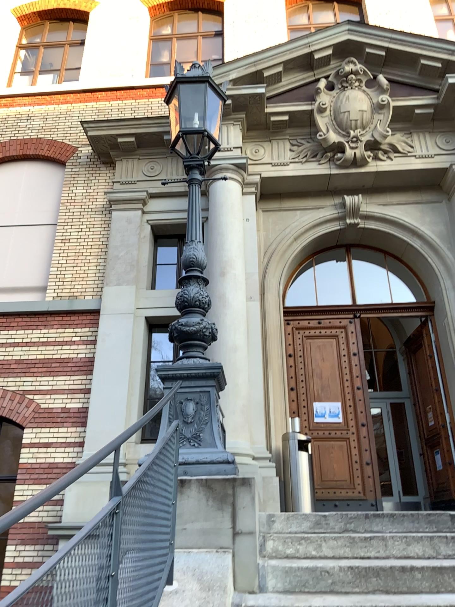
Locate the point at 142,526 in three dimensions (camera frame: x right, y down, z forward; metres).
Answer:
(-0.35, 0.96, 2.11)

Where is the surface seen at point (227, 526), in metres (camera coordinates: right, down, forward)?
(0.01, 1.30, 2.85)

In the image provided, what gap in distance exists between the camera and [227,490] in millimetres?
2994

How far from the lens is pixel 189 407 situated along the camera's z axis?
341cm

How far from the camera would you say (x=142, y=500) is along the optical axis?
216cm

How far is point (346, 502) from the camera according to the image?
355cm

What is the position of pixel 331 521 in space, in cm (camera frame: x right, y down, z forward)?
(71, 150, 338)

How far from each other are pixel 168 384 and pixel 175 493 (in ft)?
2.56

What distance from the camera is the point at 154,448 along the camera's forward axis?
2.38 meters

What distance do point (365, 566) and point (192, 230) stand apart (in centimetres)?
272

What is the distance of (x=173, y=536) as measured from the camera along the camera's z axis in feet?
7.93

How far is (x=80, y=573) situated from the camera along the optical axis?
4.81 feet

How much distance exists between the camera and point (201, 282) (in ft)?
13.0

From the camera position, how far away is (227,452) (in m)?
3.20
